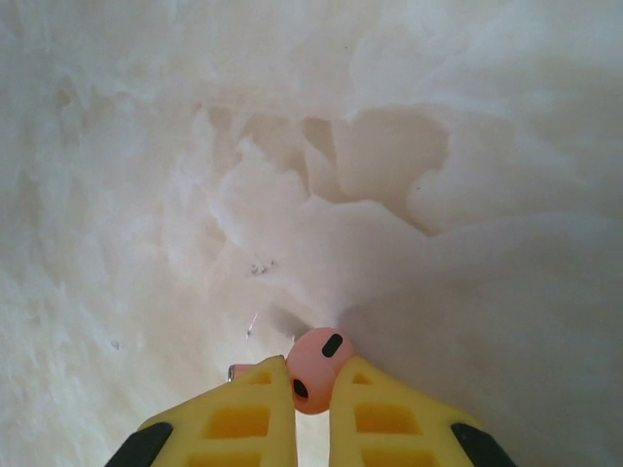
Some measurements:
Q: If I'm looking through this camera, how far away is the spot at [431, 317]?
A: 9.0 centimetres
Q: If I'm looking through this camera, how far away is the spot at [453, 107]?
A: 8.5 centimetres
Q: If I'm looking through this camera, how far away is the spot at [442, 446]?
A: 5.7 centimetres
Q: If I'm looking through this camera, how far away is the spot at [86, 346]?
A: 16.7 centimetres
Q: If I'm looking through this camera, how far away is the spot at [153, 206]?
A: 13.9 centimetres
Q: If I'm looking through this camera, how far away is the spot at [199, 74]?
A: 12.4 centimetres
